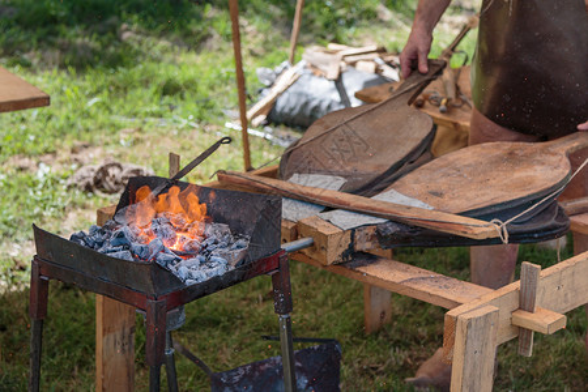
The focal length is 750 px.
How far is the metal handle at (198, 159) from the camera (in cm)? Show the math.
Opposite edges: (171, 180), (230, 137)
Actual span ≈ 21.0 cm
Span in the image = √((230 − 171)² + (180 − 137)²) = 73 px
Distance = focal length × actual span / span in the image = 750 × 21.0 / 73 = 215.8 cm
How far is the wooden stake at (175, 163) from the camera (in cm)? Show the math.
Opposite edges: (171, 152), (171, 177)
Actual span ≈ 8.3 cm
Span in the image = 177 − 152 = 25 px
Distance = focal length × actual span / span in the image = 750 × 8.3 / 25 = 249.0 cm
